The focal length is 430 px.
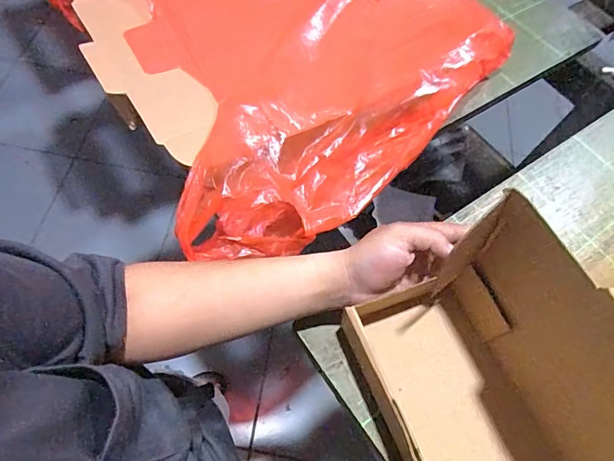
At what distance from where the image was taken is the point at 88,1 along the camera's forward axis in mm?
467

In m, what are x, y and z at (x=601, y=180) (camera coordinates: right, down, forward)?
(0.318, -0.054, 0.490)

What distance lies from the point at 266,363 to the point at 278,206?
0.89m

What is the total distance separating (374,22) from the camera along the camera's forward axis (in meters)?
0.48

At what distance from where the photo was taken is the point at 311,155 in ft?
1.33

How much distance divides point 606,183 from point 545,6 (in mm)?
297

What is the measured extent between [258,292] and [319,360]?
8.3 cm

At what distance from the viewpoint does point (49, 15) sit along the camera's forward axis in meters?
1.64

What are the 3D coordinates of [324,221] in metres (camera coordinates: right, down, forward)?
(0.014, -0.008, 0.397)

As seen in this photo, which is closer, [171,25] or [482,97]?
[171,25]

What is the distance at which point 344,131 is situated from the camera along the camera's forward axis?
409 millimetres

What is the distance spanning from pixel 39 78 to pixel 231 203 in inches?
68.26

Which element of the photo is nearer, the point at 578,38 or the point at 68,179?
the point at 578,38

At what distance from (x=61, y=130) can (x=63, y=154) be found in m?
0.10

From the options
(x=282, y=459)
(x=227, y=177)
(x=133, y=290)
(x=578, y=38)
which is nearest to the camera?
(x=133, y=290)

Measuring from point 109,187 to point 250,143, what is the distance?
1.31 metres

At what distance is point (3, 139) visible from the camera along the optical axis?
1.58 meters

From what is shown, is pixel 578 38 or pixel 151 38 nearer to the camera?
pixel 151 38

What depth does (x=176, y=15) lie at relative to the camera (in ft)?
1.51

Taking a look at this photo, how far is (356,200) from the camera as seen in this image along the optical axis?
0.42 meters

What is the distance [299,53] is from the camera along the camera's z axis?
0.46m

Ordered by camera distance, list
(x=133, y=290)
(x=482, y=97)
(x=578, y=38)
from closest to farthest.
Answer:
(x=133, y=290)
(x=482, y=97)
(x=578, y=38)

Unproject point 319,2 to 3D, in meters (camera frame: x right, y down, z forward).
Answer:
(0.012, -0.264, 0.501)
